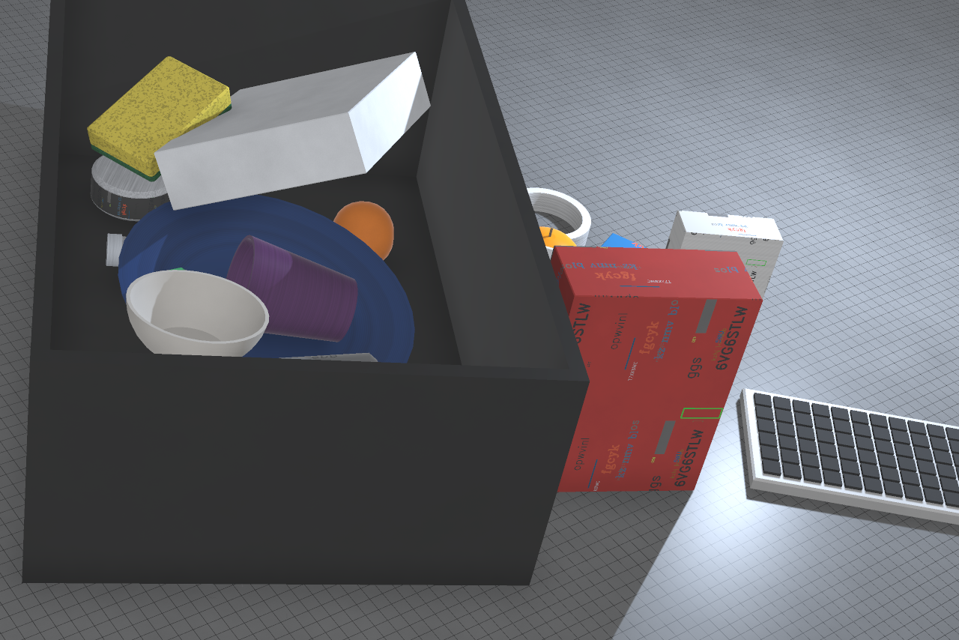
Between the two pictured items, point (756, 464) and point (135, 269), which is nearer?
point (135, 269)

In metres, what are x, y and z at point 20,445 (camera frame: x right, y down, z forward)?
(-0.379, 0.104, 1.404)

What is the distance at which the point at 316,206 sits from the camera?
1751 millimetres

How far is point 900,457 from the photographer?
1.58 m

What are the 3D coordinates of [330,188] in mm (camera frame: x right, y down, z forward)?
(-157, -138, 1782)

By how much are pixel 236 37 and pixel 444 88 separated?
0.21m

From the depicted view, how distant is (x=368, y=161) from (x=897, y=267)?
70.5 cm

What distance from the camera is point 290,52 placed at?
1710 millimetres

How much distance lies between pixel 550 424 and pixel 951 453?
51.6 cm

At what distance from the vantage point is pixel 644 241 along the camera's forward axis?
1820mm

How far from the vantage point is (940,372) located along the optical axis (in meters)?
1.73

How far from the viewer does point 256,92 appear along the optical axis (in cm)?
161.9

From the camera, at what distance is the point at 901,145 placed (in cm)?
209.8

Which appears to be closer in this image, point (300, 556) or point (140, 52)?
point (300, 556)

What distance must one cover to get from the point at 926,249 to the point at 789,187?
0.17 m

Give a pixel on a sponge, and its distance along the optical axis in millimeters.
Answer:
[156, 115], 1527 millimeters

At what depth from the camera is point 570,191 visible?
1871 mm

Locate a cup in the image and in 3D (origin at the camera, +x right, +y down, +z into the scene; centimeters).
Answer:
(295, 291), at (-15.3, -2.4, 141.7)

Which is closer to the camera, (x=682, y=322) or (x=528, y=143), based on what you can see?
(x=682, y=322)
